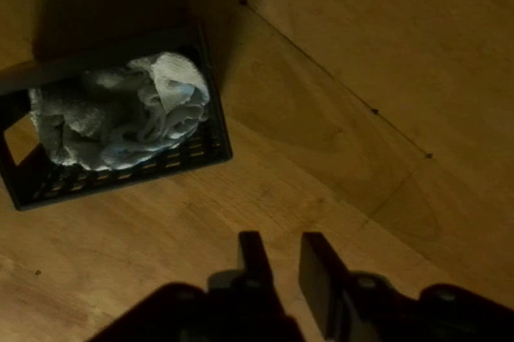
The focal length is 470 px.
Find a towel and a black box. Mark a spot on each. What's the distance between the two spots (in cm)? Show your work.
Towel: pixel (114, 115), depth ≈ 34.6 cm
Black box: pixel (43, 182), depth ≈ 35.5 cm
Gap across the image ≈ 7.4 cm
Depth gap = 35.5 − 34.6 = 0.9 cm
Total distance = √(gap across the image² + depth gap²) = √(7.4² + 0.9²) = 7.5 cm
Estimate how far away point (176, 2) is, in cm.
35.9
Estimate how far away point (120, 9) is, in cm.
36.1
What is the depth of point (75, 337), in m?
0.490
